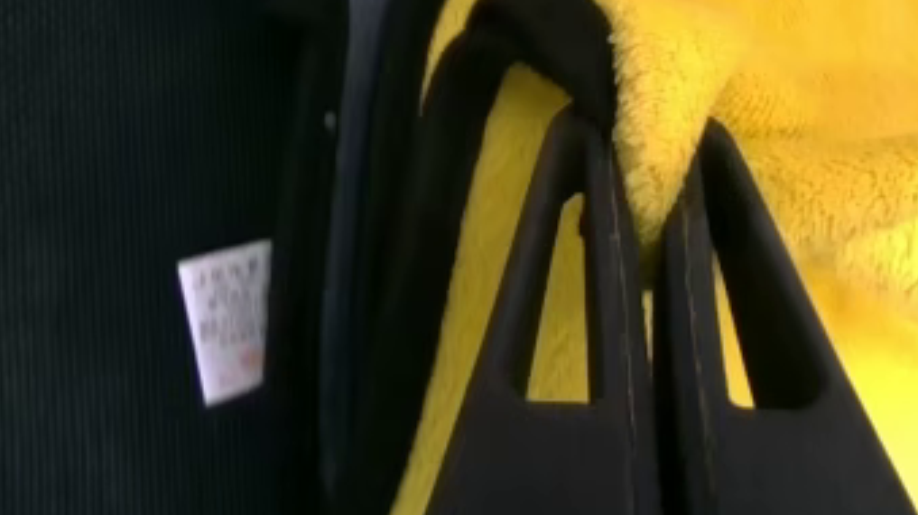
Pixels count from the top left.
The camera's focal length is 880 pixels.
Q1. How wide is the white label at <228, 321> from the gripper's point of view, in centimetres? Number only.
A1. 1.2

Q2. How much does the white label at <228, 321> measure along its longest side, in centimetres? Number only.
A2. 2.5

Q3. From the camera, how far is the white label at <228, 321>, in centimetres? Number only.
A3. 15.2

